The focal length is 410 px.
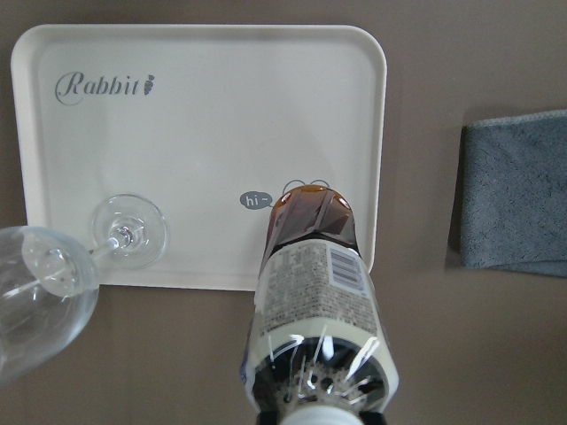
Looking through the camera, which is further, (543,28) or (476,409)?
(476,409)

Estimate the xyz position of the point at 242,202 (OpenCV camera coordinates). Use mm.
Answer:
(-37, -8, 361)

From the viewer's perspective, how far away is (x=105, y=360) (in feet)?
1.321

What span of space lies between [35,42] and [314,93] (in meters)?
0.237

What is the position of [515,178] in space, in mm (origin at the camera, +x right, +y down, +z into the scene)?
(187, -27, 332)

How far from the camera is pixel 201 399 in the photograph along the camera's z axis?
1.327 feet

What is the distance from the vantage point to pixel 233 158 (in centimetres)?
35.3

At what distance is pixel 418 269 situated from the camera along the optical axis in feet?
1.194

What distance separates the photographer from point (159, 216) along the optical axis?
0.366 m

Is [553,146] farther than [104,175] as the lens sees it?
No

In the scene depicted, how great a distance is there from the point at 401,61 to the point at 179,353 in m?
0.331

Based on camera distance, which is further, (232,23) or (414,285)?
(414,285)

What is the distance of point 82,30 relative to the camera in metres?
0.337

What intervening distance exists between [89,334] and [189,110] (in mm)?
238

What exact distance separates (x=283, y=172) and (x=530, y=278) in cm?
23.5

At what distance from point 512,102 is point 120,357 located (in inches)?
16.57

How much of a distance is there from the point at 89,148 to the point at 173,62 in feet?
0.347

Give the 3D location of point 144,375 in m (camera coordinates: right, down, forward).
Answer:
(-0.138, 0.162, 0.403)

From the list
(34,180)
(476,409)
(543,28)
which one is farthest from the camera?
(476,409)

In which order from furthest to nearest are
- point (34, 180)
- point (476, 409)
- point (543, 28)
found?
point (476, 409)
point (34, 180)
point (543, 28)

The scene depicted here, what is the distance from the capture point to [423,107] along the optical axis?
33.6cm

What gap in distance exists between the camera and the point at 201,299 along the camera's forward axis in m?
0.383

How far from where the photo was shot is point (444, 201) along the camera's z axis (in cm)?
35.0
